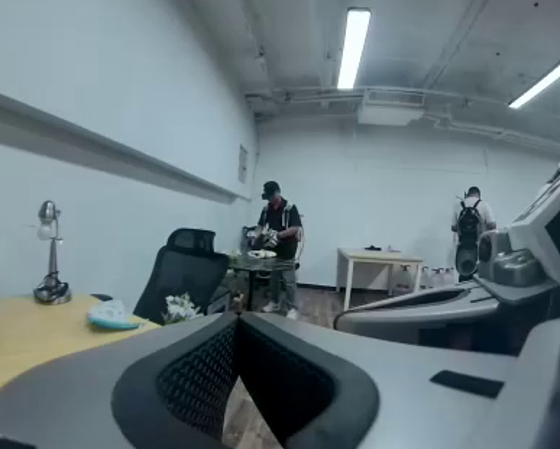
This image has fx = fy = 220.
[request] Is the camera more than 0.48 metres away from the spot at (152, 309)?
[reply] yes
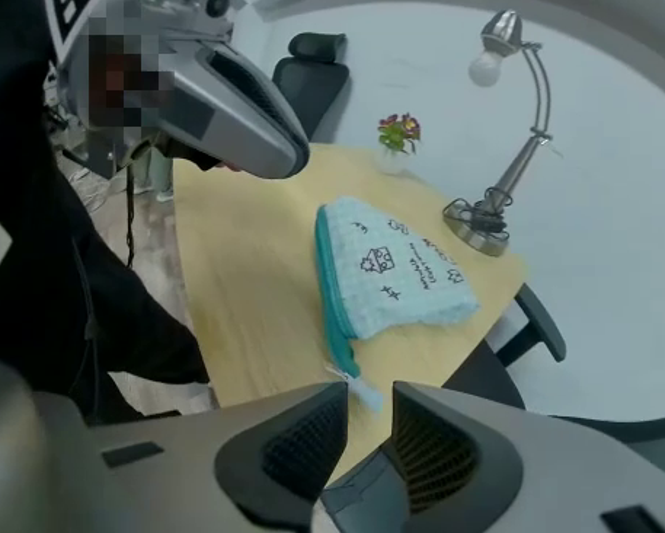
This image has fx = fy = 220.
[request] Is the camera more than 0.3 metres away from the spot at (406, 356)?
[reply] no
